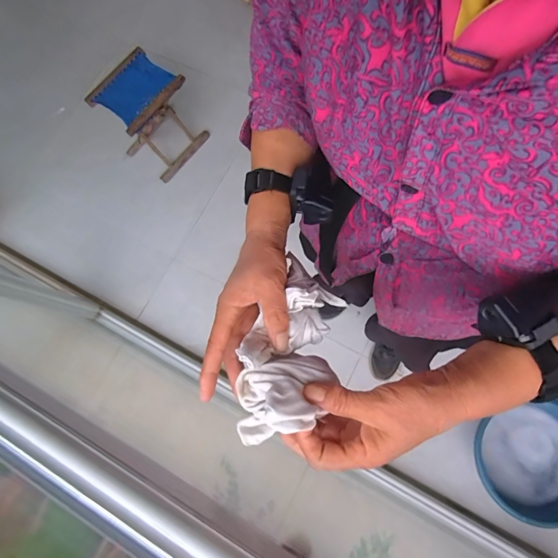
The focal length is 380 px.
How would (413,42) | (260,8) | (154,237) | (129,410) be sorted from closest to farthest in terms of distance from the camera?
(413,42) → (260,8) → (129,410) → (154,237)

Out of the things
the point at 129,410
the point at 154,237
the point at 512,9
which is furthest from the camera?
the point at 154,237

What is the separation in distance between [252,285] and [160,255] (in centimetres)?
138.9

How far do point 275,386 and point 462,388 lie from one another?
144mm

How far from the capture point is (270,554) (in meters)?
1.232

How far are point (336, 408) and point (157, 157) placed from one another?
5.363 ft

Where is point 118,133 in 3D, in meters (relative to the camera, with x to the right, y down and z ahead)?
(-0.683, -0.618, 1.631)

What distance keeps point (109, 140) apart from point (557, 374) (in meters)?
1.753

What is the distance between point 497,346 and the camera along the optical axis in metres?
0.319

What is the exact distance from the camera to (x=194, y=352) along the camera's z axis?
1.551 metres

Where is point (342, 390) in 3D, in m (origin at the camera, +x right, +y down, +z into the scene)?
(0.050, 0.089, 0.307)

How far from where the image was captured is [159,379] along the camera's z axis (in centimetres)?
150.8

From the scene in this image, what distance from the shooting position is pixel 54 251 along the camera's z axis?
159.9cm

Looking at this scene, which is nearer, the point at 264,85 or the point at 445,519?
the point at 264,85

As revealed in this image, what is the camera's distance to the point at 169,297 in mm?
1533

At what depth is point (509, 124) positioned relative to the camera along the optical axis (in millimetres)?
231

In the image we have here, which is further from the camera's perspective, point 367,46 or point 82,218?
point 82,218

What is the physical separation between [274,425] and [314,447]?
0.138 feet

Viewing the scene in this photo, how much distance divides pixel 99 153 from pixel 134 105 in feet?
1.159

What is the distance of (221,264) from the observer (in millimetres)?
1628

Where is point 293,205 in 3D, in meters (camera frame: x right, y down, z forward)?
(0.016, -0.077, 0.398)

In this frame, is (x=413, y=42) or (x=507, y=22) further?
(x=413, y=42)

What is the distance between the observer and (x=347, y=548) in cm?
128.4
